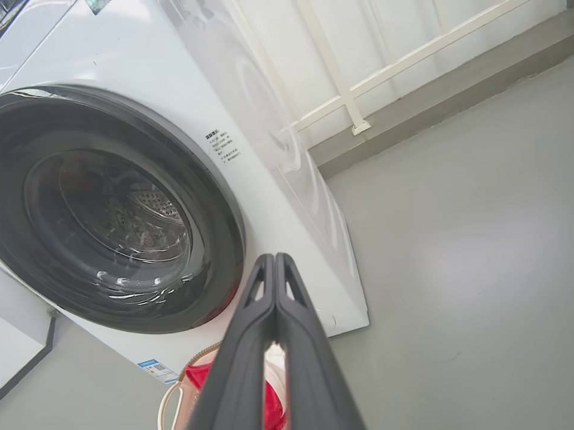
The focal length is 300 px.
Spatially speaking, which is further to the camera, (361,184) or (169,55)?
(361,184)

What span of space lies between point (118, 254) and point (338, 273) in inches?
17.52

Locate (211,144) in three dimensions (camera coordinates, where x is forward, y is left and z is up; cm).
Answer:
(39.9, 10.3, 9.4)

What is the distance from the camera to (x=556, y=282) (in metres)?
0.500

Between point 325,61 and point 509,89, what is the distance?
643 mm

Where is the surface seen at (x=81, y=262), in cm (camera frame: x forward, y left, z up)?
(54.6, 41.1, -9.4)

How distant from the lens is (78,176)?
1.589 ft

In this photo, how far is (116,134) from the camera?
0.363 m

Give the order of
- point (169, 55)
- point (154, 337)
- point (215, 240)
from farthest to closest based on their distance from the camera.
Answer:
point (154, 337) → point (215, 240) → point (169, 55)

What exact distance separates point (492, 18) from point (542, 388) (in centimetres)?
122.2

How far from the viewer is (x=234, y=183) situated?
1.403 feet

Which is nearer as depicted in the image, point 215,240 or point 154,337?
point 215,240

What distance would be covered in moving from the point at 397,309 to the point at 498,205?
0.344m

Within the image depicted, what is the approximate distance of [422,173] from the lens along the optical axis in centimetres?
96.2

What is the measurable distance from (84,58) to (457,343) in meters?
0.694

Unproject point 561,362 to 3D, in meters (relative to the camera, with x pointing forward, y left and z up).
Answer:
(0.406, -0.387, -0.207)

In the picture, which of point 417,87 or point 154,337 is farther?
point 417,87

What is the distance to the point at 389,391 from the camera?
0.490 metres

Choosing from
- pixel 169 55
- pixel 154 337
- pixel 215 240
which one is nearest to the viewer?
pixel 169 55

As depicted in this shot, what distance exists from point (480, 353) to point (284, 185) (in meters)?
0.414

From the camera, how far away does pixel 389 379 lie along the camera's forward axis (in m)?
0.506

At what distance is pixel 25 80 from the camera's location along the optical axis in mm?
360

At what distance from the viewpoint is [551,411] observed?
0.367m
